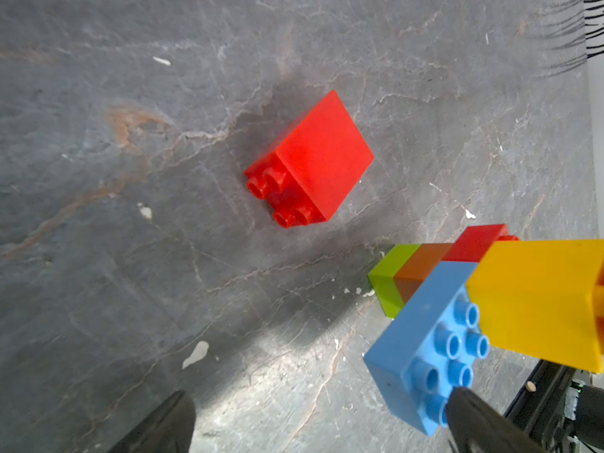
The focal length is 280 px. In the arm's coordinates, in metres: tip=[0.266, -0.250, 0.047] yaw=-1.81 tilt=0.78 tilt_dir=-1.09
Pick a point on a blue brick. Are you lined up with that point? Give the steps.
Blue brick: at (426, 352)
Going straight down, the gripper lands at: (267, 369)
Gap right in the picture ~ 0.035 m
Gap up in the picture ~ 0.016 m
Picture right, in the arm's axes = (cos(yaw), sin(yaw)) = (cos(-1.81), sin(-1.81)) = (-0.237, -0.972)
Picture up, in the arm's axes = (-sin(yaw), cos(yaw)) = (0.972, -0.237)
Move = gap right * picture right + gap up * picture up = 0.035 * (-0.237, -0.972) + 0.016 * (0.972, -0.237) = (0.007, -0.038) m
Goal = tip + move = (0.266, -0.250) + (0.007, -0.038) = (0.273, -0.288) m
Distance to move = sqrt(0.007**2 + (-0.038)**2) = 0.039 m
Lined up (within 0.02 m)? 0.039 >= 0.02, so no
